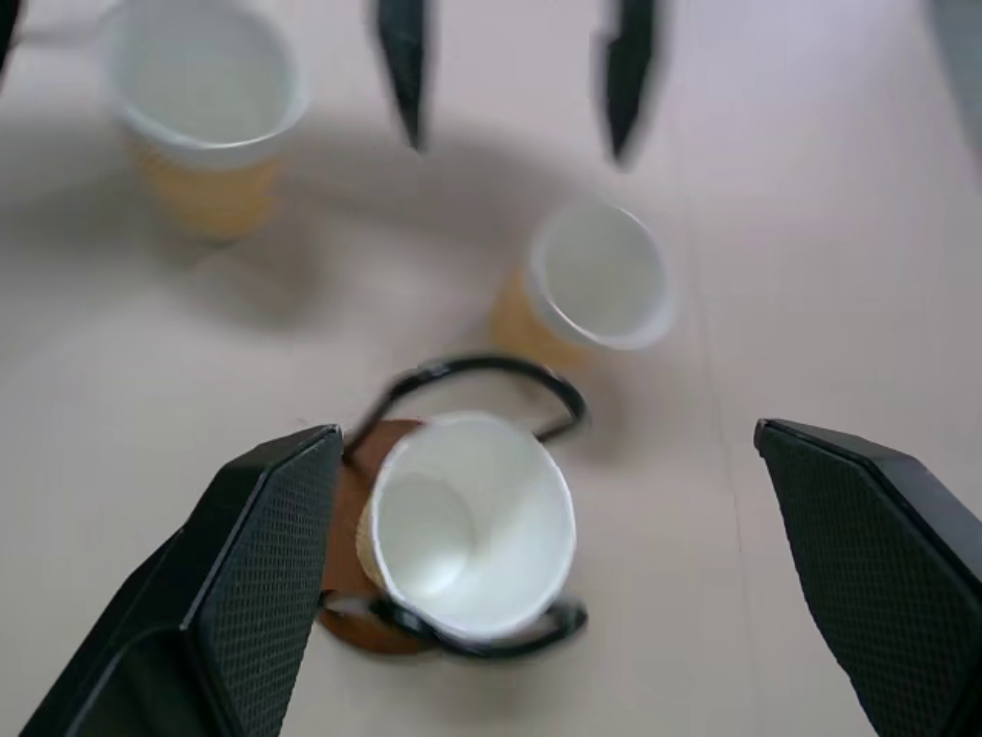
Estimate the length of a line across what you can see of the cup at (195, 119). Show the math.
Physical span ≈ 6.3 cm
Endpoints: (118, 119), (298, 119)
Span in the image = 298 - 118 = 180 px
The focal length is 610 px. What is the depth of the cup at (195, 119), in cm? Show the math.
Depth = focal length · physical span / span in the image = 610 · 6.3 / 180 = 21.4 cm
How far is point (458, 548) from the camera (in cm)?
27.3
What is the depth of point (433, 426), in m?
0.203
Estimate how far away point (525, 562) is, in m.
0.227
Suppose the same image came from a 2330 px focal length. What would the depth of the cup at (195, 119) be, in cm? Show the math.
Depth = focal length · physical span / span in the image = 2330 · 6.3 / 180 = 81.5 cm
